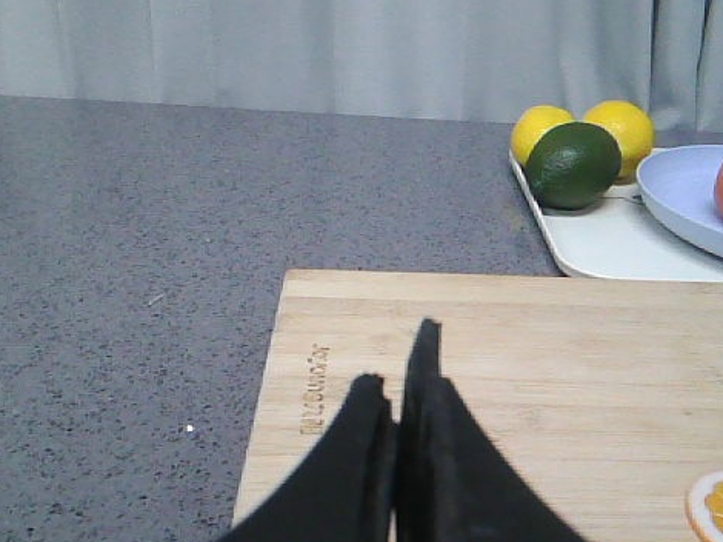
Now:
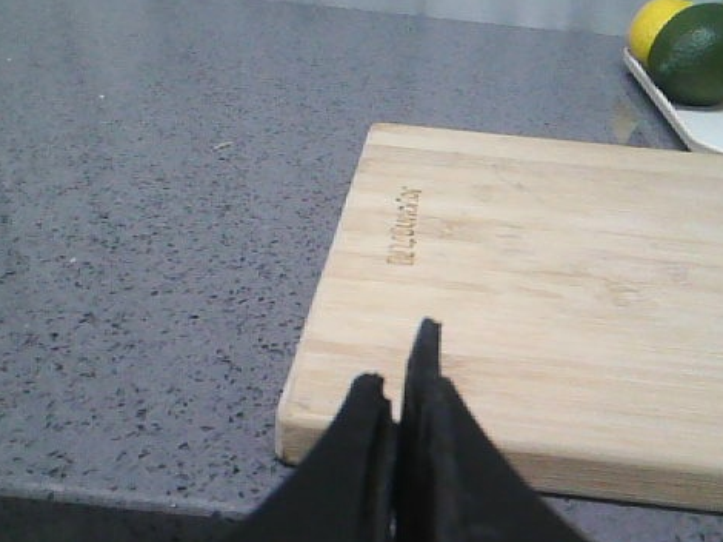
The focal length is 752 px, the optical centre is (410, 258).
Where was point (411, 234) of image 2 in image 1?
[320, 399]
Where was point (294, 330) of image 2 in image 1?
[227, 501]
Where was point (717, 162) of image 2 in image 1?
[574, 286]
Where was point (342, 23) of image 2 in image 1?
[258, 131]
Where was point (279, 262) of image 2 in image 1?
[211, 429]
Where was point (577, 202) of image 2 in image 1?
[457, 346]
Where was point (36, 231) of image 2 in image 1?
[0, 419]
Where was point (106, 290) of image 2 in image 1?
[68, 477]
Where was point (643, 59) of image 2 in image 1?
[523, 167]
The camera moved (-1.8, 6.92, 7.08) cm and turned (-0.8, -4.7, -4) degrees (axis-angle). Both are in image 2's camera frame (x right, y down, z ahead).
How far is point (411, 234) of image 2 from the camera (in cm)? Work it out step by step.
In image 1: (320, 399)
Lens distortion: small
Corrected for the turn = (320, 399) rotated by (0.8, 4.7, 4) degrees = (373, 383)
Shift in y = 383 - 234 = 149 px
Pixels from centre = 383 - 258 = 125 px
Depth = (focal length * move down - pixels from centre * move ahead) / shift = (752 * 6.92 - 125 * 7.08) / 149 = (5203.84 - 885) / 149 = 4318.84 / 149 = 29.0 cm
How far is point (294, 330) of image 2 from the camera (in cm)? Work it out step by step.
In image 1: (227, 501)
Lens distortion: small
Corrected for the turn = (227, 501) rotated by (0.8, 4.7, 4) degrees = (276, 474)
Shift in y = 474 - 330 = 144 px
Pixels from centre = 474 - 258 = 216 px
Depth = (focal length * move down - pixels from centre * move ahead) / shift = (752 * 6.92 - 216 * 7.08) / 144 = (5203.84 - 1529.28) / 144 = 3674.56 / 144 = 25.5 cm
